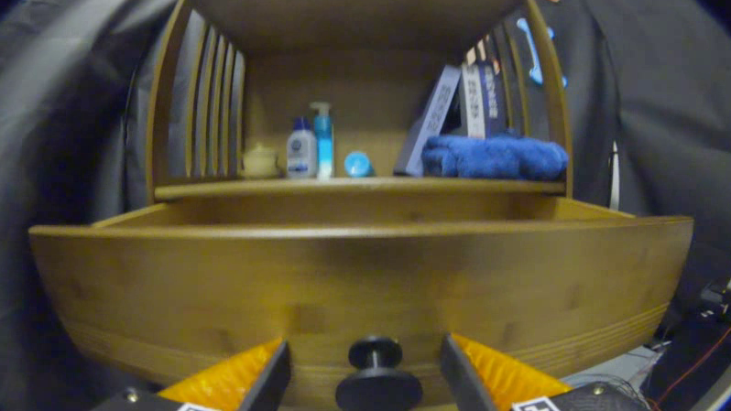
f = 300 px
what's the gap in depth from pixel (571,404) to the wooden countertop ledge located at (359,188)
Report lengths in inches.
~10.7 inches.
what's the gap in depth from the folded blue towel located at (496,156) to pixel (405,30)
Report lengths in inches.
~9.0 inches.
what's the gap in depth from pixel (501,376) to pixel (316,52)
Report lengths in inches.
~22.0 inches.
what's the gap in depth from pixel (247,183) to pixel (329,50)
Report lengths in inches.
~12.3 inches.
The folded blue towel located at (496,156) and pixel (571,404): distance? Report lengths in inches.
~12.5 inches.
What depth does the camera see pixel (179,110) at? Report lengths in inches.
~26.1 inches.
